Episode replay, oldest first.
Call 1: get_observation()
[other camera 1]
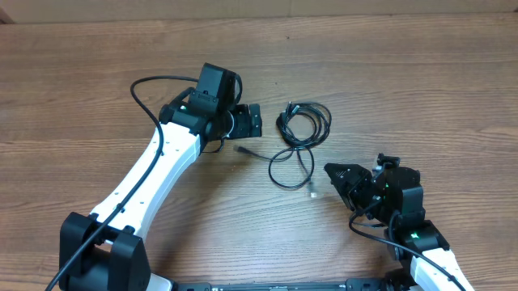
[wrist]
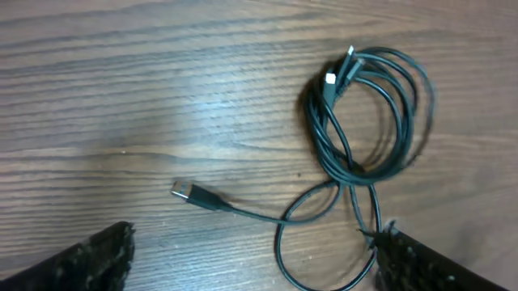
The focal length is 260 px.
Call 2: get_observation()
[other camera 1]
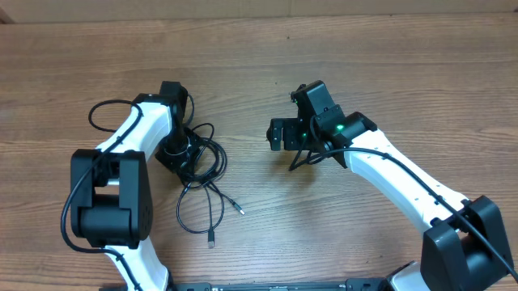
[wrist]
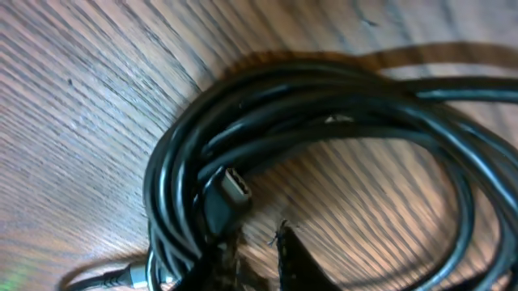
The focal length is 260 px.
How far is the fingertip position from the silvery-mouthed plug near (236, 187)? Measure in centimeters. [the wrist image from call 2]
2.8
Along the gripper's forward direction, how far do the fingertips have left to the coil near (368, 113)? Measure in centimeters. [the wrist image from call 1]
18.7
